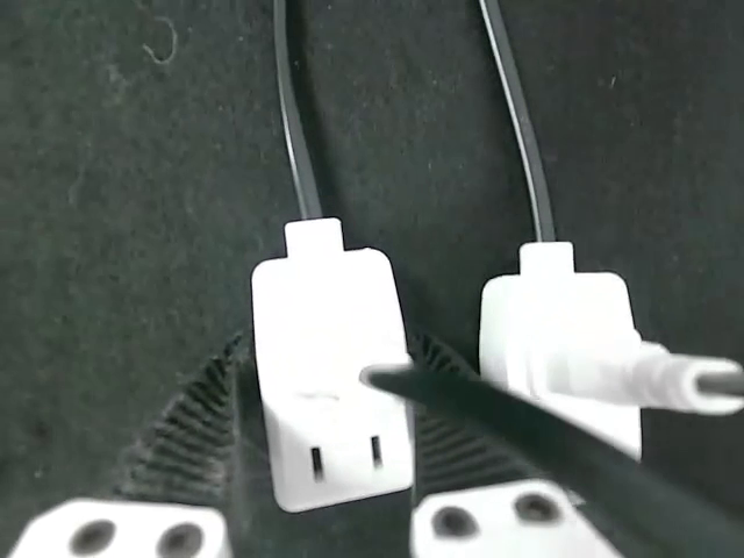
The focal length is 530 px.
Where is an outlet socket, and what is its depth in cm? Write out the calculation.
Position in the image: (331, 401)
Edges: (313, 220), (353, 501)
Size in pixels = sqrt((353 - 313)^2 + (501 - 220)^2) = 284 px
Actual size ≈ 5.3 cm
Distance = focal length * actual size / size in pixels = 530 * 5.3 / 284 = 9.9 cm
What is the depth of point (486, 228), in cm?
12.2
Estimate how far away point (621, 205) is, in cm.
12.9
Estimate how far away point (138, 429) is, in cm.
11.3
